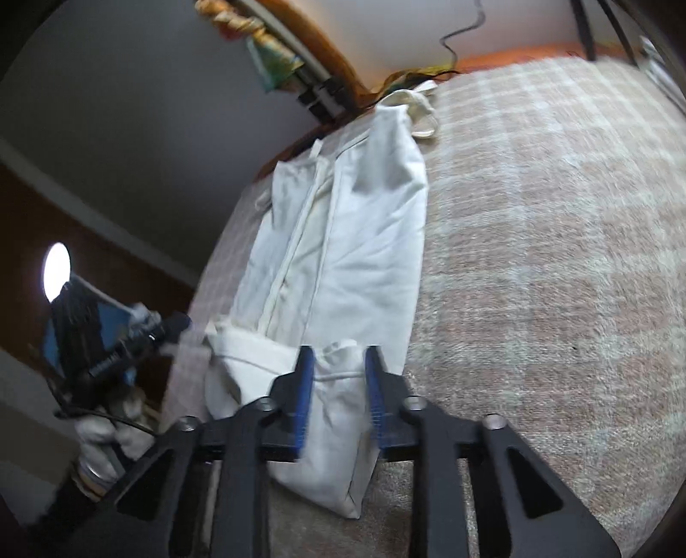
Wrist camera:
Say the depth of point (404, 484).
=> 0.10 meters.
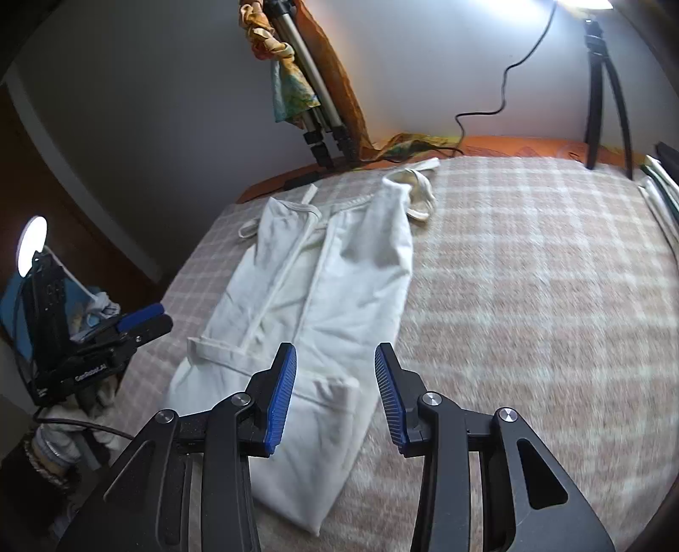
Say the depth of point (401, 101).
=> 0.31 meters.
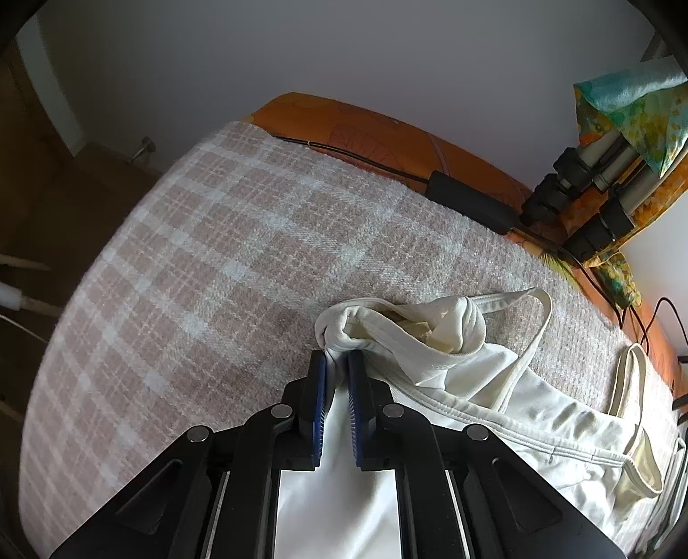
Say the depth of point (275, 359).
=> 0.12 meters.
